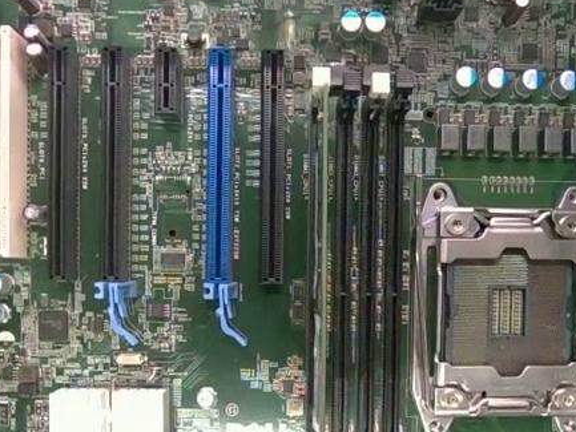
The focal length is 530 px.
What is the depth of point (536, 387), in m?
0.211
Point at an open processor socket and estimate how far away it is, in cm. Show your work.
Location: (507, 303)
Endpoints: (512, 414), (514, 210)
Span in the image = sqrt((514 - 512)^2 + (414 - 210)^2) = 204 px
Physical span: about 8.3 cm
Distance = focal length * physical span / span in the image = 530 * 8.3 / 204 = 21.6 cm
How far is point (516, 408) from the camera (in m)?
0.211
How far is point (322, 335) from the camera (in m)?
0.210
